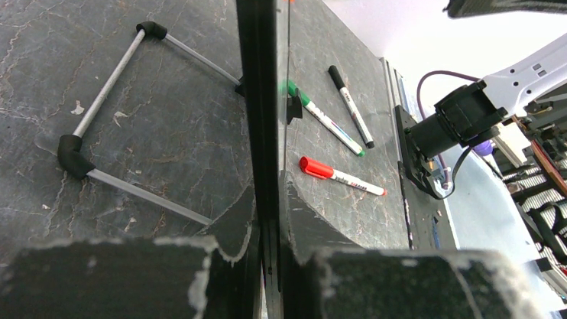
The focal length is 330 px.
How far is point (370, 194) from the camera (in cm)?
39.2
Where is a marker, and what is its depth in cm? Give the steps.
Position in the image: (364, 131)
Endpoints: (330, 66), (372, 147)
Span in pixels = sqrt((372 - 330)^2 + (147 - 66)^2) = 91 px
Real span: about 13.9 cm
Depth = focal length * real span / span in pixels = 330 * 13.9 / 91 = 50.4 cm
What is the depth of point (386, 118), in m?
0.576
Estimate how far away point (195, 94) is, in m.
0.276
